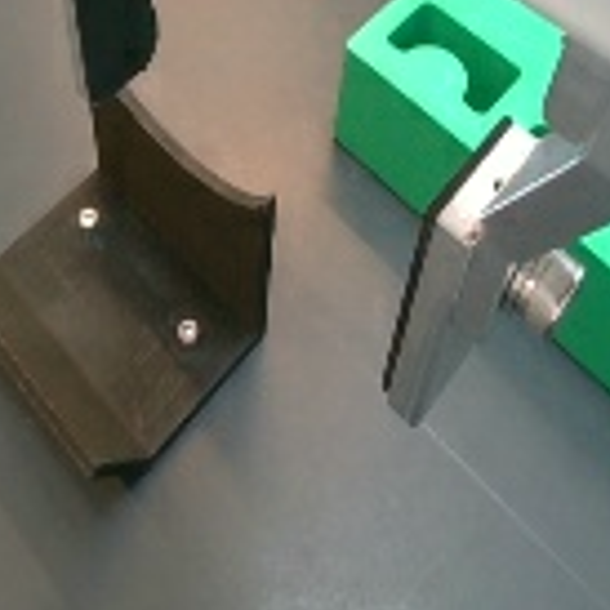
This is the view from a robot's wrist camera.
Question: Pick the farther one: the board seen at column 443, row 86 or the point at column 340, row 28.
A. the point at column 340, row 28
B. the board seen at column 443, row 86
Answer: A

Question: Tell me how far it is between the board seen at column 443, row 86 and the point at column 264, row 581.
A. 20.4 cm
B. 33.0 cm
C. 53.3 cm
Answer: A

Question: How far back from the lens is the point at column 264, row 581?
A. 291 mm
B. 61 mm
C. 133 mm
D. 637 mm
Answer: A

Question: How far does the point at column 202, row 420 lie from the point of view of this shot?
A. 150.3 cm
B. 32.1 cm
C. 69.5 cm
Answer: B

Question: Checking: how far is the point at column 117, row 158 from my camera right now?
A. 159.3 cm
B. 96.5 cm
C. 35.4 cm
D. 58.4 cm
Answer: C

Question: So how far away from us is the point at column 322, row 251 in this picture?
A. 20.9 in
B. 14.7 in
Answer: B

